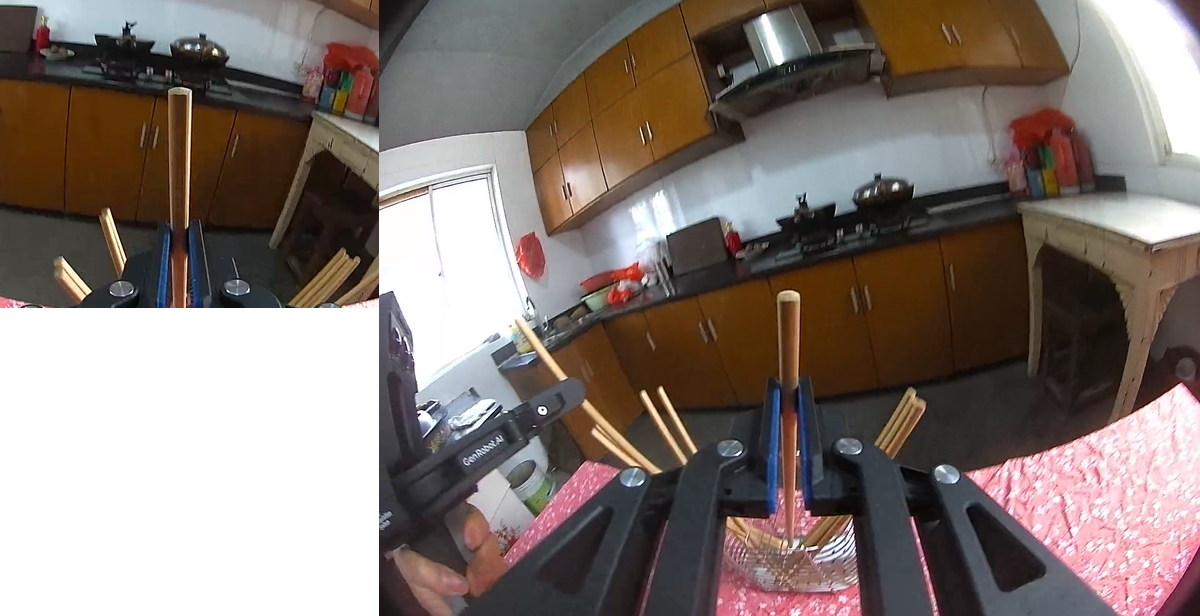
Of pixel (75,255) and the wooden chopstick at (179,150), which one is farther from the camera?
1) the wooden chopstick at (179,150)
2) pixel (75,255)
2
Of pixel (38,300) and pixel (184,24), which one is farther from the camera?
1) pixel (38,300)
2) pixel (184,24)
2
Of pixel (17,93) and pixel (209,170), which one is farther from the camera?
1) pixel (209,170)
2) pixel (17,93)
1
